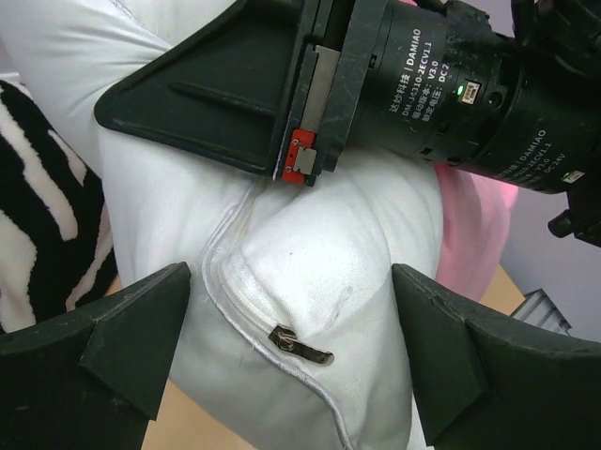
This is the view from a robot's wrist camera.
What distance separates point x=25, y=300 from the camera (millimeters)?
349
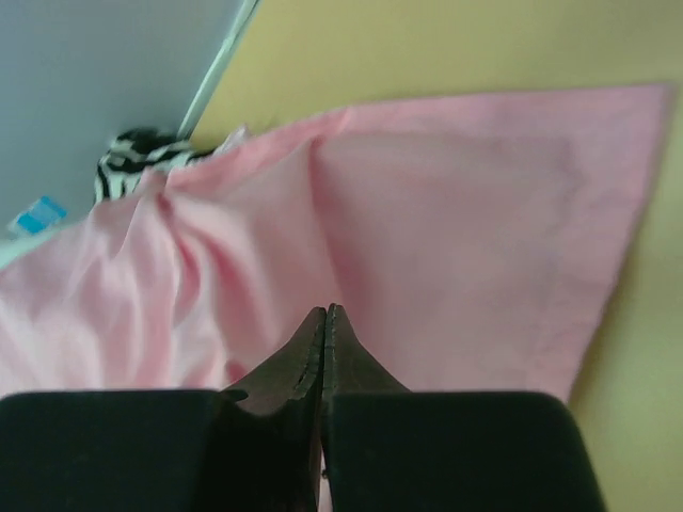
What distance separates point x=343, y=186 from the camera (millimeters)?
330
